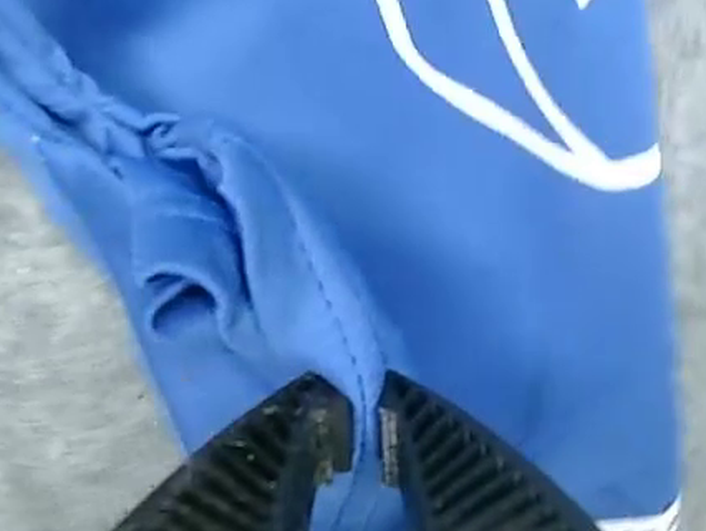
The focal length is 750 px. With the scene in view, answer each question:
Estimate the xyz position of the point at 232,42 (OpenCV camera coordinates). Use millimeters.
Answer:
(-22, -41, 144)

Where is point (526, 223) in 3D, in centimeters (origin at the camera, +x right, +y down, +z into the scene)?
(3.7, -0.9, 15.7)

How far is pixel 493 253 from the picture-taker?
15.9 cm

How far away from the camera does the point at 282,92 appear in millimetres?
147

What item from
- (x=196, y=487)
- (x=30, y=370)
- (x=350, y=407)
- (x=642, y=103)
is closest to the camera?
(x=196, y=487)

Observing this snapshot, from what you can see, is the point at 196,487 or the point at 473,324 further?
the point at 473,324

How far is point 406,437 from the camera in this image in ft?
0.37

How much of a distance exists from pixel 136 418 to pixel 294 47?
0.327ft

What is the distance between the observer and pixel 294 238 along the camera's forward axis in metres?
0.14

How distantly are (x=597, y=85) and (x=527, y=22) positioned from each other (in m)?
0.02

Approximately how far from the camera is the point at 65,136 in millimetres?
142

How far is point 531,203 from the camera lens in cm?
15.6

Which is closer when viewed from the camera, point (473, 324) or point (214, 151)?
point (214, 151)

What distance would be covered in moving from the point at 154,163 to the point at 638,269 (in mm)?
103

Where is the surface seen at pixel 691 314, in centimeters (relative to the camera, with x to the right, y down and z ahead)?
(8.7, 1.2, 18.7)

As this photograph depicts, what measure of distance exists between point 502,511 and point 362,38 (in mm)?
91

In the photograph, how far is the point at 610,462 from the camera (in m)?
0.18

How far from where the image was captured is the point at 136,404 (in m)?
0.19

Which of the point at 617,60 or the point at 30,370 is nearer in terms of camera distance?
the point at 617,60

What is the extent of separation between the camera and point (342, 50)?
145mm

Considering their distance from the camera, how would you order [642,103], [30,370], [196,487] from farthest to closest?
[30,370], [642,103], [196,487]

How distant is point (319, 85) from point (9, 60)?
0.179 feet

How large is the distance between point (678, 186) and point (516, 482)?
104mm
